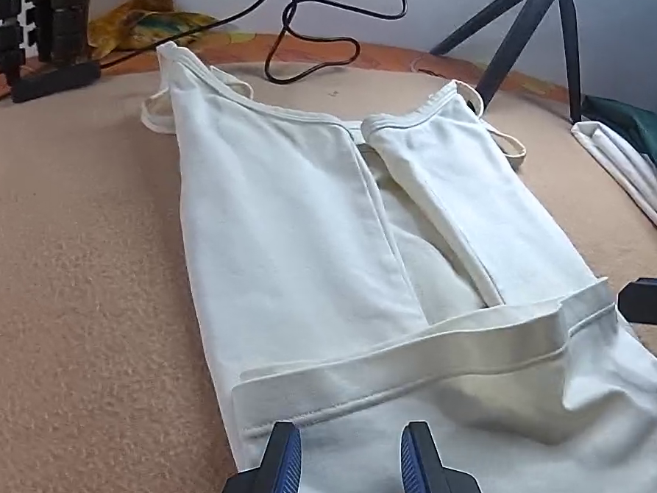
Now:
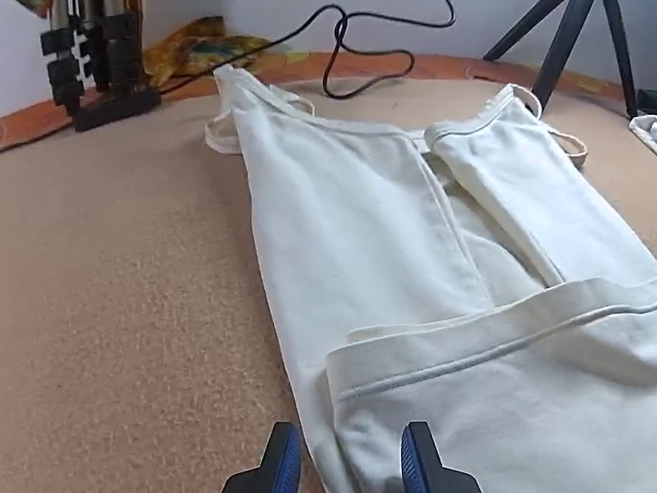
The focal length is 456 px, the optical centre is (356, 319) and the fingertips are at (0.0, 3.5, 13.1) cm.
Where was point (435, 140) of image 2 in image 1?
[372, 132]
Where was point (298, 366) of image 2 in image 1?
[218, 358]
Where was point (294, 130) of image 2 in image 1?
[230, 113]
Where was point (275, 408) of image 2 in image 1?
[194, 399]
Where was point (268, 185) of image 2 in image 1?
[199, 168]
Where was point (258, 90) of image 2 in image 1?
[199, 69]
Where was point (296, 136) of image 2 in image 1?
[232, 119]
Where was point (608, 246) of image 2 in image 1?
[538, 249]
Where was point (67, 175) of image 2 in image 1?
[1, 148]
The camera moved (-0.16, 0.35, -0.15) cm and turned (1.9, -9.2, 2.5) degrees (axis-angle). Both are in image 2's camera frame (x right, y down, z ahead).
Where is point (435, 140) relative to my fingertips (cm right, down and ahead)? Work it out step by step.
Match in image 1: (372, 132)
Lens distortion: small
With the camera's turn undone = (372, 132) rotated by (-1.9, 9.2, -2.5) degrees = (438, 144)
Parallax in y = 144 − 140 = 4 px, too small to triangulate
Depth ≈ 24.5 cm
Right of the camera ≈ 4.6 cm
Down from the camera ≈ -10.3 cm
Offset = (right, down, depth) − fingertips = (4.6, -10.3, 24.5) − (0.0, 3.5, 13.1) = (4.6, -13.8, 11.4) cm
If I closed now, would that point be between the fingertips? no
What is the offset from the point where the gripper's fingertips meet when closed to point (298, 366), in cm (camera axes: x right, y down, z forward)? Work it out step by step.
Match in image 1: (218, 358)
Lens distortion: too large to triangulate
Depth ≈ 15.3 cm
Right of the camera = (x − centre x) × depth / focal length = (298 − 356) × 15.3 / 456 = -1.9 cm
Down from the camera = (y − centre y) × depth / focal length = (366 − 319) × 15.3 / 456 = 1.6 cm
Offset = (right, down, depth) − fingertips = (-1.9, 1.6, 15.3) − (0.0, 3.5, 13.1) = (-1.9, -1.9, 2.2) cm
If I closed now, would that point be between the fingertips? no
